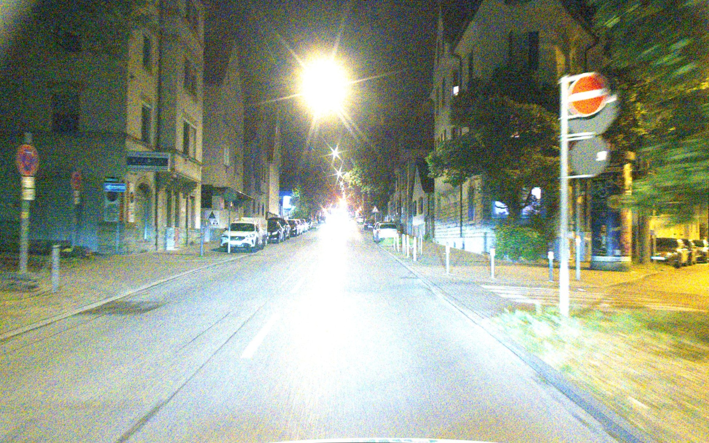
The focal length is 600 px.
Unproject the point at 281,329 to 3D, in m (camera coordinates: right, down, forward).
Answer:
(-1.15, 1.54, 8.69)

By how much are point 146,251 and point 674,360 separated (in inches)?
895

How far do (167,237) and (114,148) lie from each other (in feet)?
20.1

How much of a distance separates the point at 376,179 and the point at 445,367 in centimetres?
5776

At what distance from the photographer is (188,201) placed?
32.0 m

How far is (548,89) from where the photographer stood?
25977 millimetres

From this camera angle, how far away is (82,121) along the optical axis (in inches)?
914

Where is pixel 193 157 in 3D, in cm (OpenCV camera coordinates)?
(-852, -292, 3040)

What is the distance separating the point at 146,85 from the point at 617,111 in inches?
843

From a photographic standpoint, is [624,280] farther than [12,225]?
No

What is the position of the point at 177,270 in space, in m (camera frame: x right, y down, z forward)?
(-5.52, 1.50, 18.04)

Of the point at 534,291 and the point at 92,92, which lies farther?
the point at 92,92

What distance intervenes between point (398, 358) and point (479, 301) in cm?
518

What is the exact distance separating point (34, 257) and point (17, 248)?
8.50 feet

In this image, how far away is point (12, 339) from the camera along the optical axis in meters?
7.87

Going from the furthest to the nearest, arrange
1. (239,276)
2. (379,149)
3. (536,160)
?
(379,149) → (536,160) → (239,276)

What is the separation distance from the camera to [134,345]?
765 cm

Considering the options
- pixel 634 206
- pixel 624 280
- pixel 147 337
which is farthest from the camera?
pixel 624 280

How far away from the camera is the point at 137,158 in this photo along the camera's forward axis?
2338cm

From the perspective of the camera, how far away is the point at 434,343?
775 cm

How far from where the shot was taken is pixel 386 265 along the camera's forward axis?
21.8 meters

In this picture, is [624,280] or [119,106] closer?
[624,280]

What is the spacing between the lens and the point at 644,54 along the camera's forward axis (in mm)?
6028
